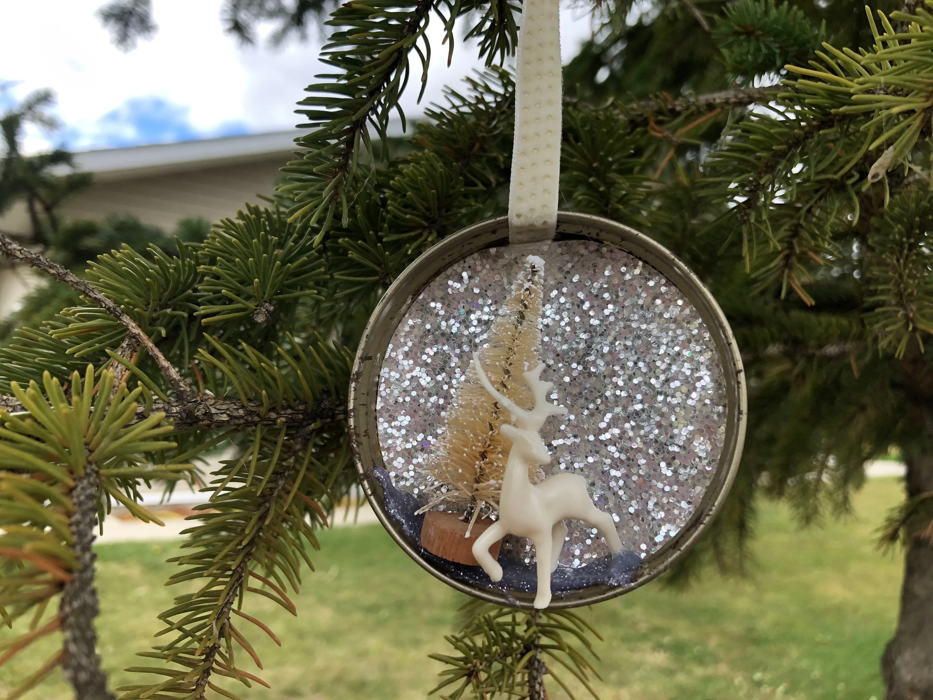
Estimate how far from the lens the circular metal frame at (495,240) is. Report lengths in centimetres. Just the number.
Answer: 14
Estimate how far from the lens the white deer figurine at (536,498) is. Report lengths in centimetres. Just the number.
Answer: 13
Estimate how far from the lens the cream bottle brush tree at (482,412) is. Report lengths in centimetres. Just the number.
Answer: 14
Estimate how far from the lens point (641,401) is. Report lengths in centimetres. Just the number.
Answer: 15
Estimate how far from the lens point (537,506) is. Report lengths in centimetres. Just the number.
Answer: 13
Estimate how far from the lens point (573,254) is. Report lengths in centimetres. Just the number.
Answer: 15
